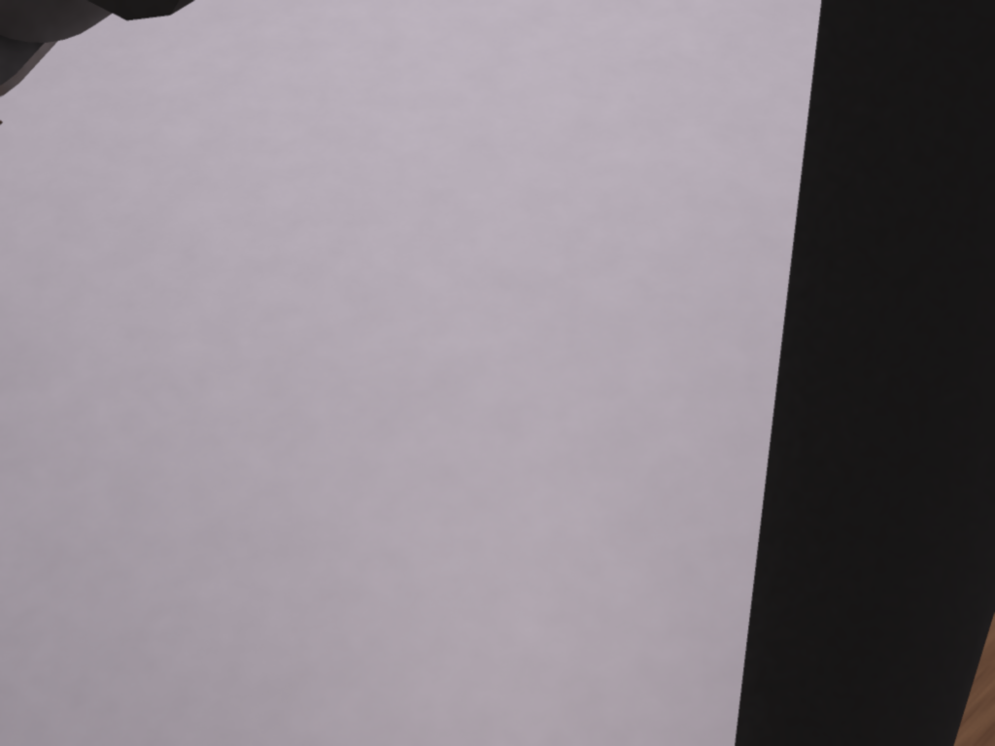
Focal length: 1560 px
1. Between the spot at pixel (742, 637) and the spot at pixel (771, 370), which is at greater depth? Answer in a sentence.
Of the two, the spot at pixel (742, 637) and the spot at pixel (771, 370), the farther is the spot at pixel (771, 370).
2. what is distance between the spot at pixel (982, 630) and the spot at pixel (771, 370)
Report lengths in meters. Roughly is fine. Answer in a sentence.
The spot at pixel (982, 630) and the spot at pixel (771, 370) sit about 1.42 m from each other.
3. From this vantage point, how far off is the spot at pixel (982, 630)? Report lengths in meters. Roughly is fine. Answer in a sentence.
The camera is separated from the spot at pixel (982, 630) by 0.38 m.
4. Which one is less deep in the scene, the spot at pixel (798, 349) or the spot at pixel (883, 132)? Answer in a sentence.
Comparing the spot at pixel (798, 349) and the spot at pixel (883, 132), the smaller distance from the camera belongs to the spot at pixel (883, 132).
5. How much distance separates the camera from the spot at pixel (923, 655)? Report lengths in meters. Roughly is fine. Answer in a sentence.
The scene depth at the spot at pixel (923, 655) is 0.37 m.
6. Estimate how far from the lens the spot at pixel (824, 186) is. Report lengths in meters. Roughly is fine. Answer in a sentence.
As far as I can tell, the spot at pixel (824, 186) is 0.29 m from the camera.
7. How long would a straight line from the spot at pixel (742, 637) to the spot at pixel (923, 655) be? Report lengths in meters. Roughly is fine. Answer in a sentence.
The vector from the spot at pixel (742, 637) to the spot at pixel (923, 655) has a length of 1.19 m.
